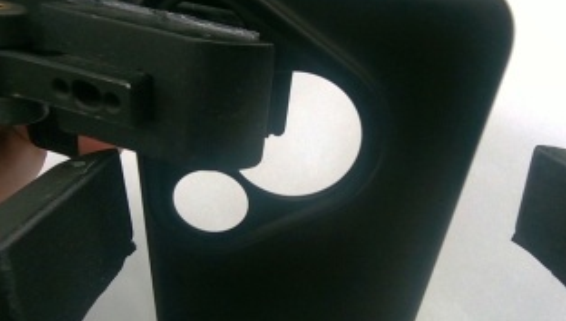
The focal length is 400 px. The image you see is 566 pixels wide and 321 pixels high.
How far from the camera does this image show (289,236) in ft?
0.295

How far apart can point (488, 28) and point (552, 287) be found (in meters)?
0.146

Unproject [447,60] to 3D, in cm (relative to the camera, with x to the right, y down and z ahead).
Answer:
(3.7, -2.2, 8.7)

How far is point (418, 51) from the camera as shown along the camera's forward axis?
8.7 cm

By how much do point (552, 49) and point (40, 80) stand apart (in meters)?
0.305

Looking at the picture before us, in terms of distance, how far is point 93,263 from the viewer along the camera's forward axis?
0.246 ft

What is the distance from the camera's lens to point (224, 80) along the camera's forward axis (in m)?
0.057

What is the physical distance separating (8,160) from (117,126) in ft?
0.260

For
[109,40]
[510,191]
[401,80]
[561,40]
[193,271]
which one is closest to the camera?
[109,40]

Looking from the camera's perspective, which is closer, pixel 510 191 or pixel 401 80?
pixel 401 80

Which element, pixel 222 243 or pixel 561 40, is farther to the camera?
pixel 561 40

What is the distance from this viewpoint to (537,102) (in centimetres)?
24.0

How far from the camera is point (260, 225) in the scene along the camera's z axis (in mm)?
90

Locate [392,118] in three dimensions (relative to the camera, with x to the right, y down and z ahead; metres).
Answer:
(0.026, -0.010, 0.093)

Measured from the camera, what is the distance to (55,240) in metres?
0.064

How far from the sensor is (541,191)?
8.2 cm

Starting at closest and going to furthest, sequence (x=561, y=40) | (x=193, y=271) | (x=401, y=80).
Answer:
(x=401, y=80)
(x=193, y=271)
(x=561, y=40)

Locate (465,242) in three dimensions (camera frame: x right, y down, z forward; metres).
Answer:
(0.094, 0.042, 0.200)

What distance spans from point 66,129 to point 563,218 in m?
0.099

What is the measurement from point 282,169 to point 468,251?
5.17 inches

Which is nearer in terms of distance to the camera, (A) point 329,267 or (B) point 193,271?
(A) point 329,267

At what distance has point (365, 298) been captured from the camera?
0.313 ft
